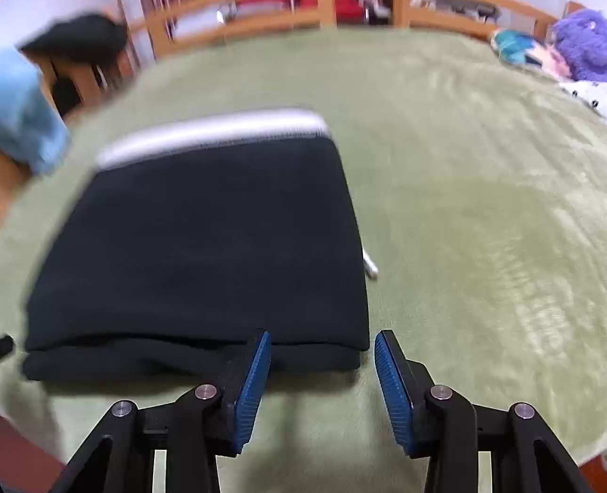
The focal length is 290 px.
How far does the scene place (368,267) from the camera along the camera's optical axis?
0.732 feet

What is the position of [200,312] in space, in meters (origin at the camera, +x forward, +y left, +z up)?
(0.167, 0.063, -0.039)

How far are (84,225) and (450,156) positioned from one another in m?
0.423

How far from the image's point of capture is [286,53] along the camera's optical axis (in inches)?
26.64

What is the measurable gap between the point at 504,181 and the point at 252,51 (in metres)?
0.810

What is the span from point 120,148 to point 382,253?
0.338 metres

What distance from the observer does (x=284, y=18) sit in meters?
0.826

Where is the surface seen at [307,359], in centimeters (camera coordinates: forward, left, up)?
(15.5, -0.1, -6.3)

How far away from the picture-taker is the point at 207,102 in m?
0.523

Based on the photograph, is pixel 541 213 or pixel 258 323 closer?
pixel 258 323

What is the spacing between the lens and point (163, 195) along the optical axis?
23.5cm

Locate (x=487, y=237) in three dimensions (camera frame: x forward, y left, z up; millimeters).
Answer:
(231, -170, 11)

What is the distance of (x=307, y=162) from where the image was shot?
0.234 meters

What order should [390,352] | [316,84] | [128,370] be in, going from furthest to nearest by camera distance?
1. [316,84]
2. [128,370]
3. [390,352]

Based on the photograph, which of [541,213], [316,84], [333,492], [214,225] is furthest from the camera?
[316,84]

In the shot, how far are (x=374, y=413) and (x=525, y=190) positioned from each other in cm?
29.8

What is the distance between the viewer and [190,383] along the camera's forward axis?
180mm

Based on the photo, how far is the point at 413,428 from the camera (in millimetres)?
61

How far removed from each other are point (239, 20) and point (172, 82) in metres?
0.413

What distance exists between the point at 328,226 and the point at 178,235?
113mm

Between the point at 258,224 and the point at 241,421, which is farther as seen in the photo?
the point at 258,224

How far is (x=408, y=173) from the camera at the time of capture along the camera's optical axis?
29.8 cm
